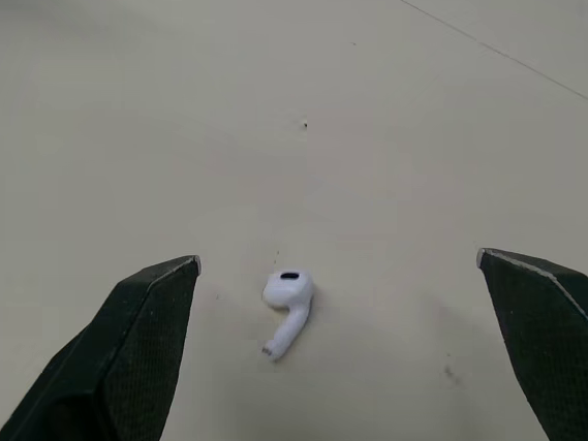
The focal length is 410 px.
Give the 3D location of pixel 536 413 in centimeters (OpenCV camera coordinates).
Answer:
(4.7, 3.8, 7.5)

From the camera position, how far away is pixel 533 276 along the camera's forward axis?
0.077m

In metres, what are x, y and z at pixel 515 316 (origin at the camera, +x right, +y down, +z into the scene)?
(0.047, 0.021, 0.084)

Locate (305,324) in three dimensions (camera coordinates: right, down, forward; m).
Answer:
(0.004, 0.036, 0.139)

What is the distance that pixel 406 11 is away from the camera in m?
0.269

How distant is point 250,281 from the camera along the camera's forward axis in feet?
0.473

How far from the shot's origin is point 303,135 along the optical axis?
188 mm

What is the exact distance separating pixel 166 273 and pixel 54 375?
0.029 metres

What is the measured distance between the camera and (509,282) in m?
0.087

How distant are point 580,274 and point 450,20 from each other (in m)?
0.254

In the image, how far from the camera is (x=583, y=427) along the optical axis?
0.206 ft

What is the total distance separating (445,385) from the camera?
4.63 inches

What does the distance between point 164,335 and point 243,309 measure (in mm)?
61

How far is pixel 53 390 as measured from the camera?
0.057m

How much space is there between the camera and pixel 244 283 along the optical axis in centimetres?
14.3

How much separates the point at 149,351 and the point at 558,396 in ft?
0.238
